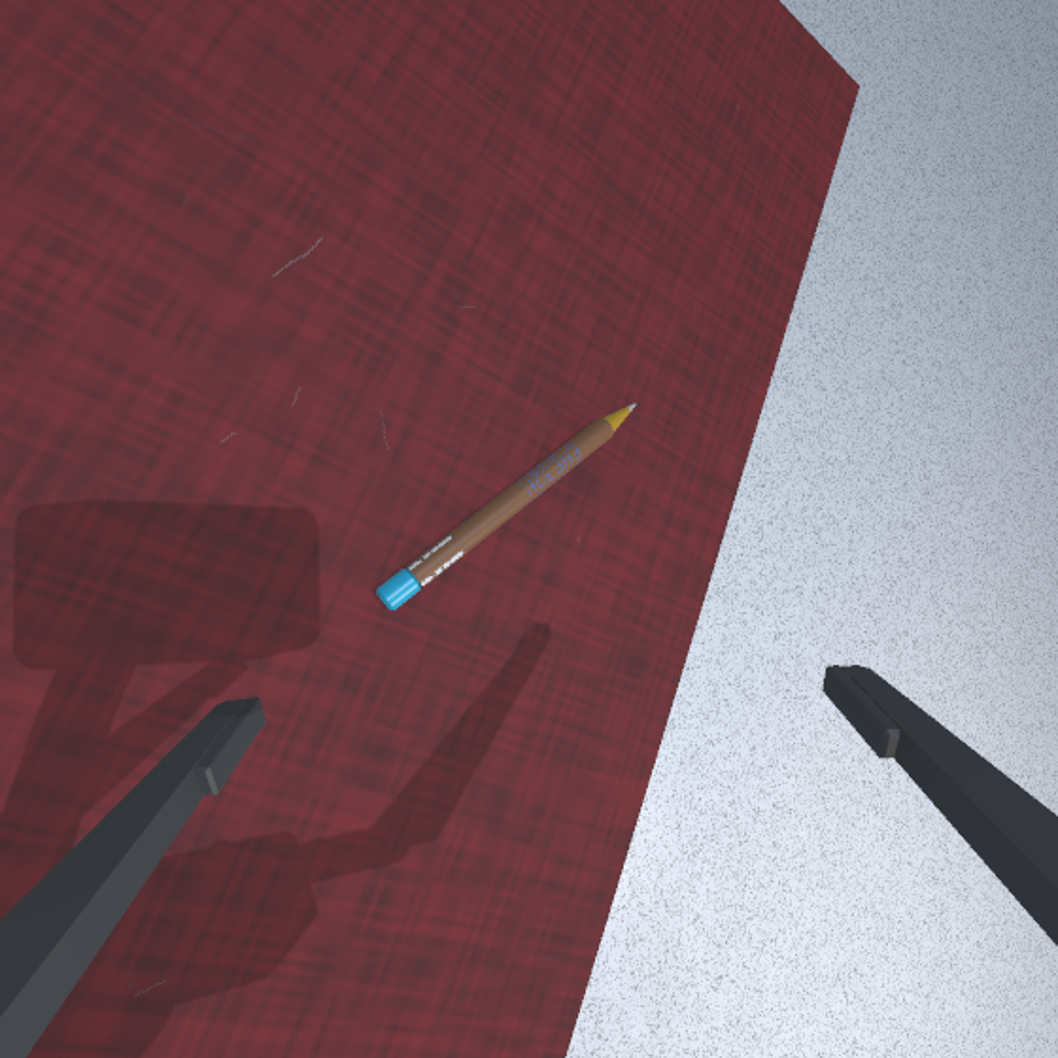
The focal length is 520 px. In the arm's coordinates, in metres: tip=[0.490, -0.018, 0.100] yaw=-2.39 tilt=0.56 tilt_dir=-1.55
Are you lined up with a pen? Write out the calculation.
Pen: pixel (497, 511)
Going straight down, the gripper lands at: (435, 632)
Error right in the picture: about 0.021 m
Error up in the picture: about 0.040 m
Picture right, in the arm's axes = (cos(yaw), sin(yaw)) = (cos(-2.39), sin(-2.39)) = (-0.731, -0.683)
Picture up, in the arm's axes = (-sin(yaw), cos(yaw)) = (0.683, -0.731)
Move = error right * picture right + error up * picture up = 0.021 * (-0.731, -0.683) + 0.040 * (0.683, -0.731) = (0.012, -0.044) m
Target = tip + move = (0.490, -0.018) + (0.012, -0.044) = (0.502, -0.062) m
Distance to move = sqrt(0.012^2 + (-0.044)^2) = 0.046 m
Lined up (within 0.02 m)? 0.046 >= 0.02, so no
